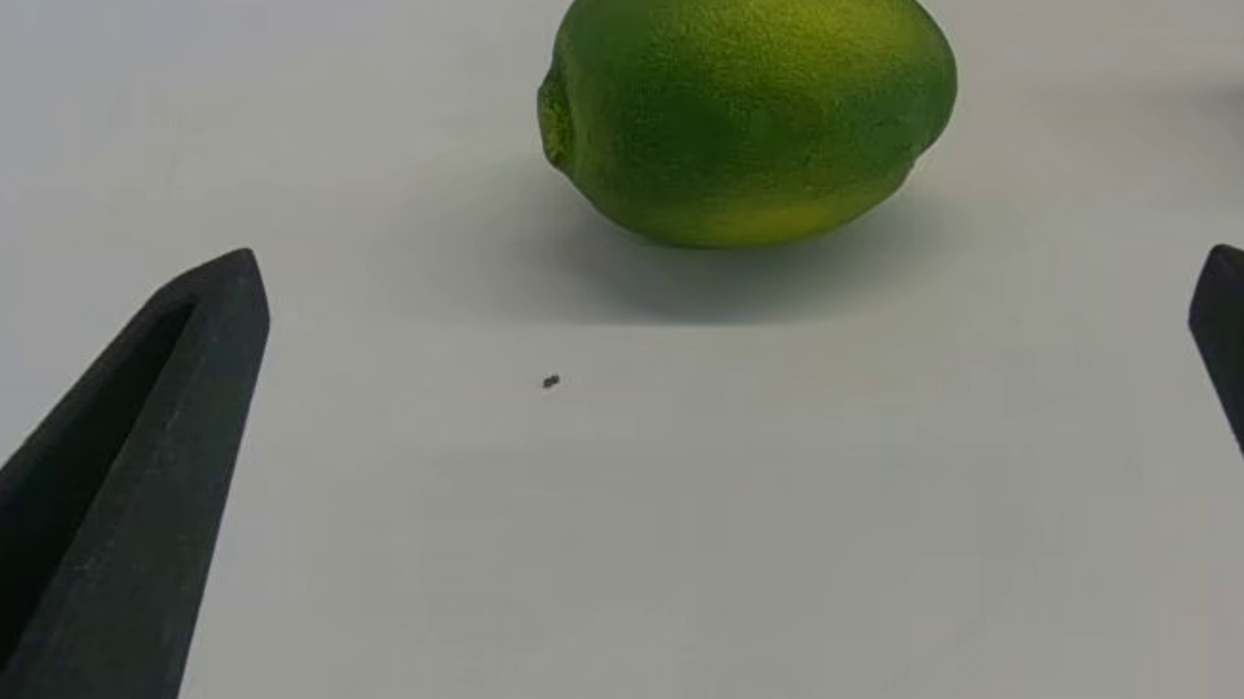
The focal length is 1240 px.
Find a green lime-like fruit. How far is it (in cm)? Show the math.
Pixel: (746, 84)
Opposite edges: (539, 88), (956, 88)
Apparent span = 956 - 539 = 417 px
Real span ~ 8.6 cm
Distance = focal length * real span / apparent span = 1240 * 8.6 / 417 = 25.6 cm
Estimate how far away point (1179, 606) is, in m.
0.205
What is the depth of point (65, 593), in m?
0.077
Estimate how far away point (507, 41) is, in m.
0.353
